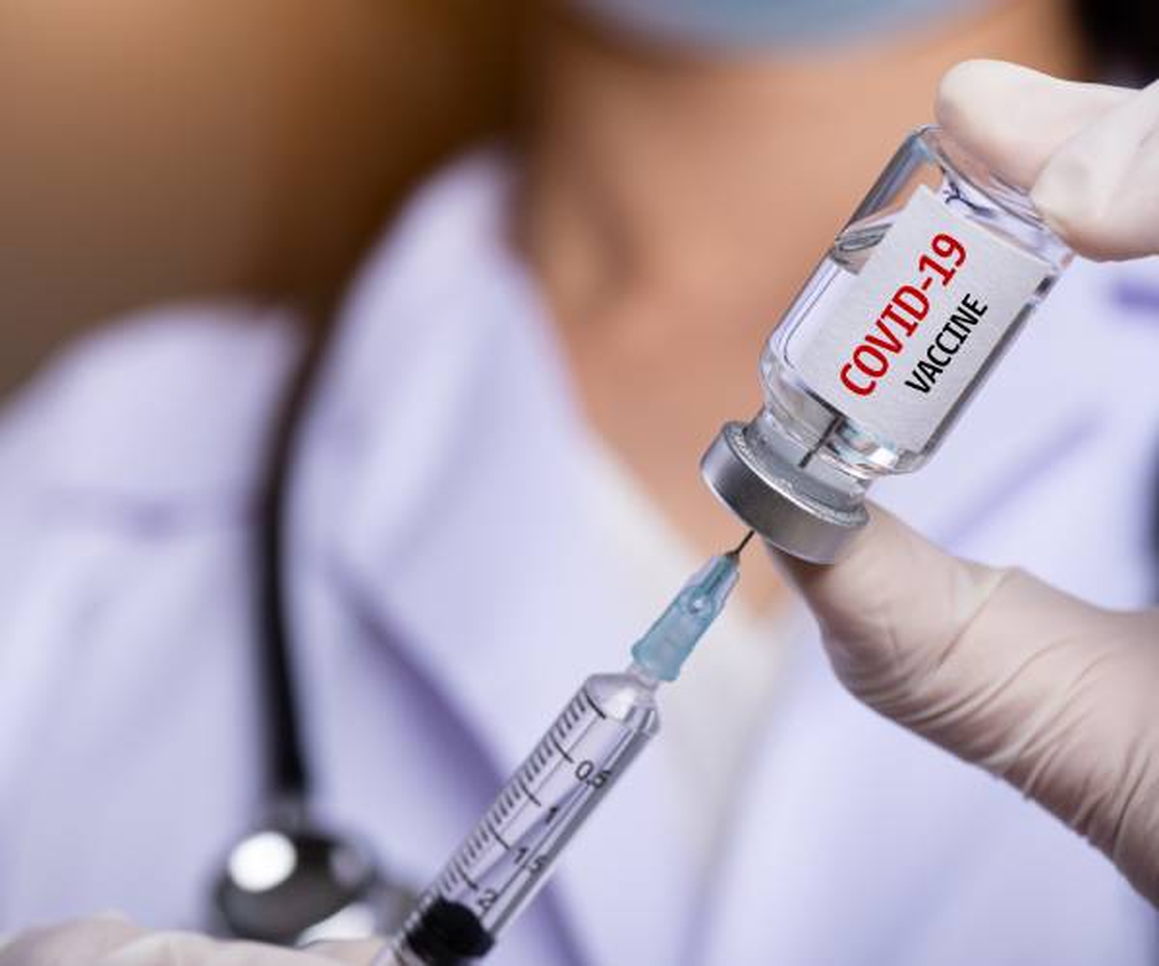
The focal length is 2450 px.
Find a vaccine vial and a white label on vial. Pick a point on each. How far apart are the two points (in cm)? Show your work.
Vaccine vial: at (883, 344), depth ≈ 28.8 cm
White label on vial: at (918, 323), depth ≈ 28.7 cm
Offset in the image plane ≈ 0.5 cm
Depth offset = 28.8 - 28.7 = 0.1 cm
Straight-line distance = √(offset in the image plane² + depth offset²) = √(0.5² + 0.1²) = 0.5 cm
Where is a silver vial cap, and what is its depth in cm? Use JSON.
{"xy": [783, 491], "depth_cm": 29.2}
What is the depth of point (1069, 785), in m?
0.318
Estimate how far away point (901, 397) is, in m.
0.290
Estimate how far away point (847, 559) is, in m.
0.306
